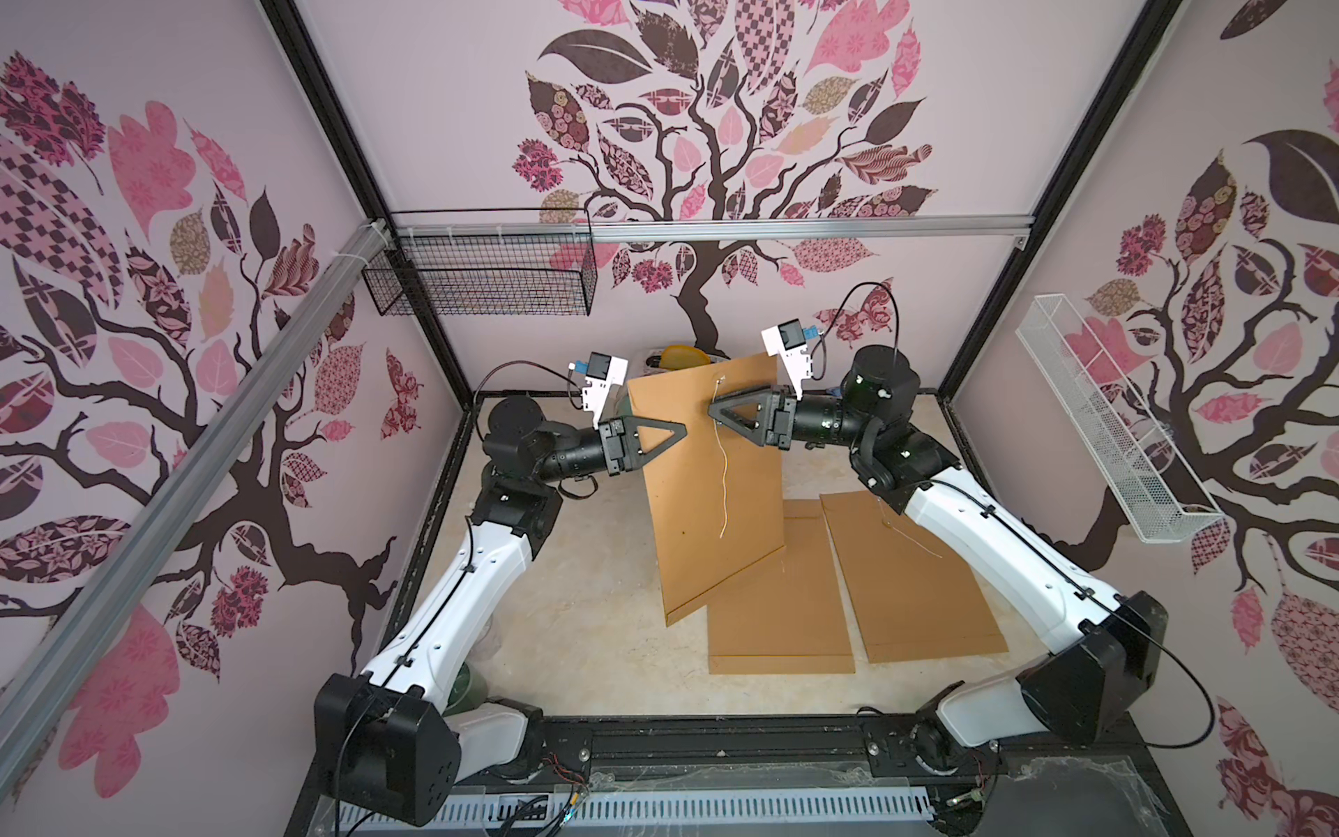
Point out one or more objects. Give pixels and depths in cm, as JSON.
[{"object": "black wire basket", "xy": [458, 277], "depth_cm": 122.4}, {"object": "black base rail", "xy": [1056, 775], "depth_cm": 73.7}, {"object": "white slotted cable duct", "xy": [758, 805], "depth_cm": 71.3}, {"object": "white wire shelf", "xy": [1076, 372], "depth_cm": 87.2}]
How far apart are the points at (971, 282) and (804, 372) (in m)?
0.686
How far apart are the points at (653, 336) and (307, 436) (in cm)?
67.7
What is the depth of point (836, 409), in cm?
58.6
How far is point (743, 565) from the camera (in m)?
0.754
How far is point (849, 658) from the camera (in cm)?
84.3
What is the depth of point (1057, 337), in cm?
83.8
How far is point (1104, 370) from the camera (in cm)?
81.3
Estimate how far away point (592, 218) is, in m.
0.924
